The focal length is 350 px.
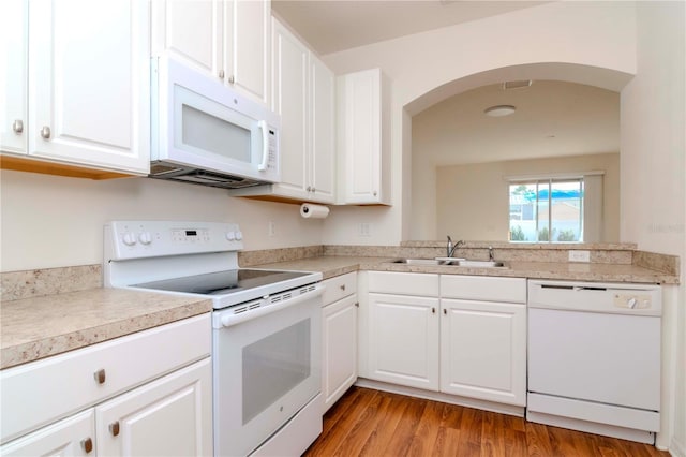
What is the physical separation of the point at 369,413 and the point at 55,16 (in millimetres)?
2230

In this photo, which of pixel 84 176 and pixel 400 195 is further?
pixel 400 195

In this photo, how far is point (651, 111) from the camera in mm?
1933

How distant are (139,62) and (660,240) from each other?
2.54m

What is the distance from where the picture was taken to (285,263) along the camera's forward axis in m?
2.34

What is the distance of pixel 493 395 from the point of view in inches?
79.0

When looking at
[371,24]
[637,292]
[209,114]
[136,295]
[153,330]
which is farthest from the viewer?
[371,24]

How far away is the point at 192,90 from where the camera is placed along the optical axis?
134cm

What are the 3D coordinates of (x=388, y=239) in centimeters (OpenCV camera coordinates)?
(36, 9, 278)

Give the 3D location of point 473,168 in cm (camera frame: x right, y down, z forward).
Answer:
(265, -121, 707)

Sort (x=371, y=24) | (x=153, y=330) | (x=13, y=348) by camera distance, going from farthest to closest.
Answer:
1. (x=371, y=24)
2. (x=153, y=330)
3. (x=13, y=348)

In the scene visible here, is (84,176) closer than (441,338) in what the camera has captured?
Yes

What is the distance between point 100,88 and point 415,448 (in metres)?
2.01

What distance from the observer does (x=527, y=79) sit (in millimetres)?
2699

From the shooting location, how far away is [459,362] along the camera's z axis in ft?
6.81

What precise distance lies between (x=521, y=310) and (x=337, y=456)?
123 cm

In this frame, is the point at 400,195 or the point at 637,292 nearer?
the point at 637,292

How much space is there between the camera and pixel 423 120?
176 inches

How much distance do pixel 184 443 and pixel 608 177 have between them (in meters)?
7.54

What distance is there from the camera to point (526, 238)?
22.3 feet

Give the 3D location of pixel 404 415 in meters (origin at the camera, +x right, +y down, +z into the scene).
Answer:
(0.36, 1.09, 2.03)

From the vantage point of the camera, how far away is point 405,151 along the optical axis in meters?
2.84

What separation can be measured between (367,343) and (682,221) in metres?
1.76
